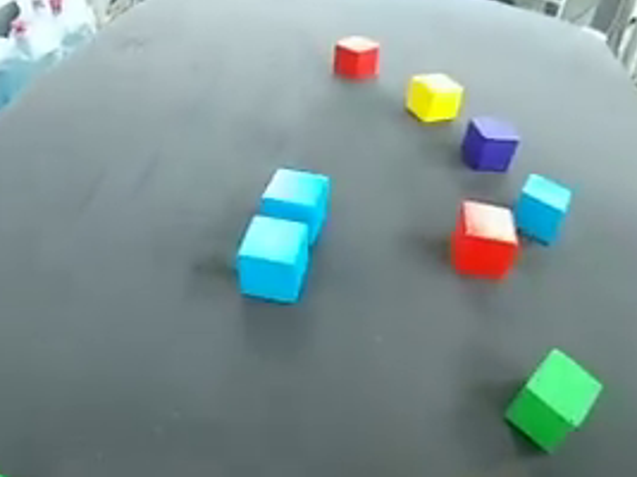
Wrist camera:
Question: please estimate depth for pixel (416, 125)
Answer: 15.9 inches

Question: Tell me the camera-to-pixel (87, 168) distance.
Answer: 13.8 inches

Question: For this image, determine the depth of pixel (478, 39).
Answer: 22.9 inches

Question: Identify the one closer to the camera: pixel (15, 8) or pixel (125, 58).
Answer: pixel (125, 58)

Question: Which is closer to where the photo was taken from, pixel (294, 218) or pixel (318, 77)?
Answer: pixel (294, 218)

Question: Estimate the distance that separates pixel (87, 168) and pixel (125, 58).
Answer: 8.2 inches

